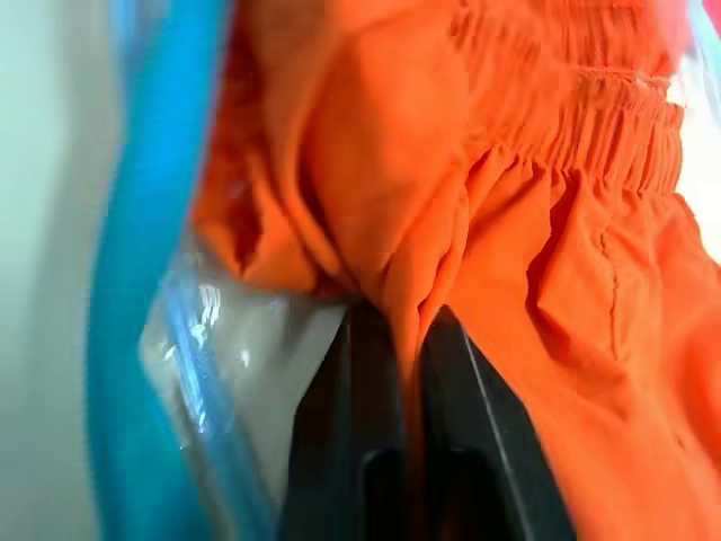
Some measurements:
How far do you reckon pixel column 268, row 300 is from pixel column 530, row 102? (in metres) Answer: Approximately 0.080 meters
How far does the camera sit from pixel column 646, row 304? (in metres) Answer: Approximately 0.125 meters
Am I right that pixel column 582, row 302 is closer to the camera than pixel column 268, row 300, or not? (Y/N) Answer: N
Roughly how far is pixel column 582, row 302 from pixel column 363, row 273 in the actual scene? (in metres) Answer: Approximately 0.068 meters
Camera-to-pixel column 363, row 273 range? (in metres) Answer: Approximately 0.077 meters
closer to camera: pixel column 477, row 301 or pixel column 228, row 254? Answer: Pixel column 228, row 254
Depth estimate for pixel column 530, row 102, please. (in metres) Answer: Approximately 0.110 meters
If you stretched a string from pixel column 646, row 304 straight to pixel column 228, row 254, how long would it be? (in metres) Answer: Approximately 0.116 meters
